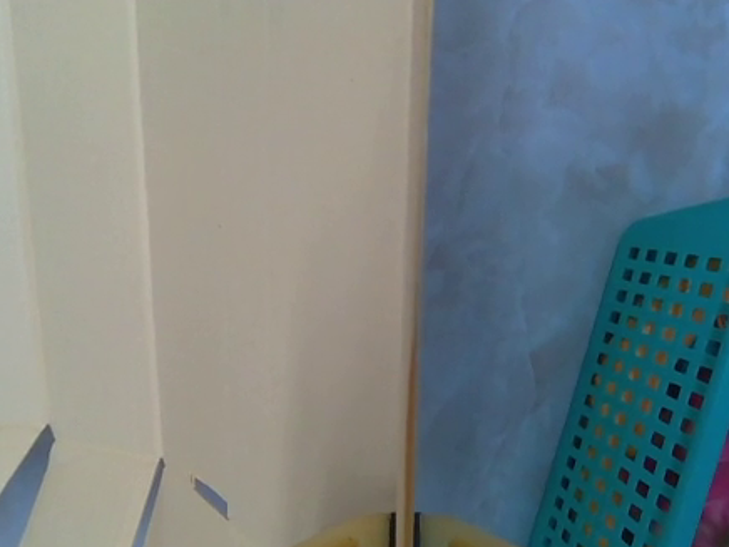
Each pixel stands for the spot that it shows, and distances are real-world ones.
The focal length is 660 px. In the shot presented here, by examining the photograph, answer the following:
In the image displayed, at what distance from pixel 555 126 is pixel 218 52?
7.81 inches

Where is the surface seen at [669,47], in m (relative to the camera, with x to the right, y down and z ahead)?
(0.151, -0.111, 0.320)

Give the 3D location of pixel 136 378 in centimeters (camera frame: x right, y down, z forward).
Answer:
(-6.3, 2.9, 18.4)

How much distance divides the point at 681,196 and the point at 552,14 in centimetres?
12.2

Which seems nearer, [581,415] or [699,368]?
[699,368]

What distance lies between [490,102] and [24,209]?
18.7 cm

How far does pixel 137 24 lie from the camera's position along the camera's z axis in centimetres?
17.1

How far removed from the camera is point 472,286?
0.973ft

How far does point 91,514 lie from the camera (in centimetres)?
18.2

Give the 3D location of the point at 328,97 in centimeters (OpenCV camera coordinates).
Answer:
(-0.6, -3.1, 11.7)

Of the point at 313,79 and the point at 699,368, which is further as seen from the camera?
the point at 699,368

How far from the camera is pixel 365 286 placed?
0.11m

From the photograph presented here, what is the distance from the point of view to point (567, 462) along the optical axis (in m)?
0.32

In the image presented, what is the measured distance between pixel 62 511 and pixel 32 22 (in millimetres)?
132

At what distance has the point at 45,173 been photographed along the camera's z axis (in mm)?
183

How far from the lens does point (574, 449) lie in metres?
0.31

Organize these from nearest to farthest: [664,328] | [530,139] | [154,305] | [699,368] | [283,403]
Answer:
[283,403], [154,305], [699,368], [664,328], [530,139]

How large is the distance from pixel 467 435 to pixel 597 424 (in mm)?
61

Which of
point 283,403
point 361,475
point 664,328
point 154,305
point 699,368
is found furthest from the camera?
point 664,328

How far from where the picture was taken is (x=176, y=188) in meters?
0.17

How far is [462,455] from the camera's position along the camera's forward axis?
310 mm

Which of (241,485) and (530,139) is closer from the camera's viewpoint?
(241,485)

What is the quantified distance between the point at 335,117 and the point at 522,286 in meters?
0.21
